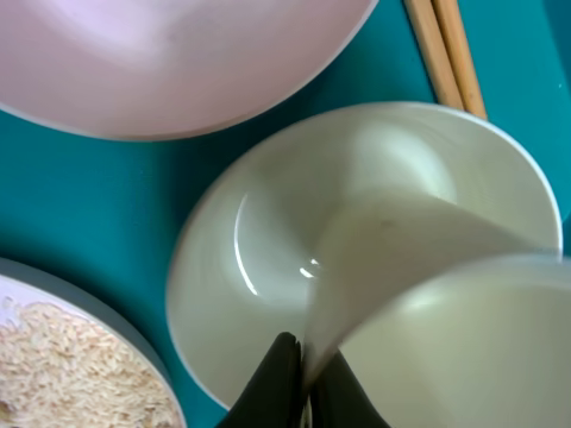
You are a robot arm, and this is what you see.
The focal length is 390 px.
**camera to the point at (66, 218) distance pls
[centimetres] Tell me briefly.**
14.6 centimeters, roughly.

**Depth of the point at (433, 171) from the viewer, in centimetres? Tell me briefly.**
Estimated at 13.3 centimeters.

**Range to the point at (67, 151), in centimetres? Tell me briefly.**
Somewhere near 13.7 centimeters.

**how far away is the point at (516, 24) from the camera in this shot
[centimetres] Answer in a sentence.**
It's 12.8 centimeters away.

**Say the depth of the point at (287, 115). [centimetres] Tell me briefly.**
Close to 13.6 centimeters.

